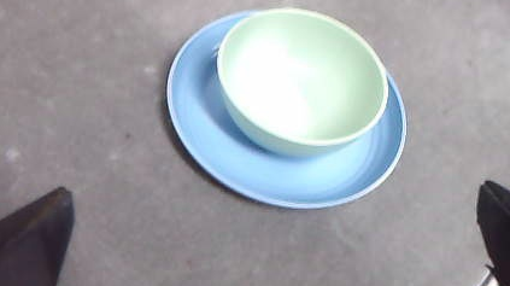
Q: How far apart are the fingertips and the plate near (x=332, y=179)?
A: The fingertips are 31.2 cm from the plate near (x=332, y=179).
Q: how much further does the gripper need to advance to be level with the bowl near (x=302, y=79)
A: 35.1 cm in the pointing direction.
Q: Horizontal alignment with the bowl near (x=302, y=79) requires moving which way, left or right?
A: I'd say right.
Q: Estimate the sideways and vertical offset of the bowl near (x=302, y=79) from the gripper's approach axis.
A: The alignment correction needed for the bowl near (x=302, y=79) in gripper coordinates is 2.0 cm right and 10.9 cm down.
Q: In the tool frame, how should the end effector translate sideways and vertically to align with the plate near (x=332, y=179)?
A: To center the plate near (x=332, y=179) on the tool axis, the gripper moves 4.1 cm right and 16.0 cm down.
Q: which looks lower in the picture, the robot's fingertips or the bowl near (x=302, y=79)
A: The robot's fingertips are lower in the picture.
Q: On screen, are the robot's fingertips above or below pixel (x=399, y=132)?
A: In the image, the robot's fingertips are below pixel (x=399, y=132).
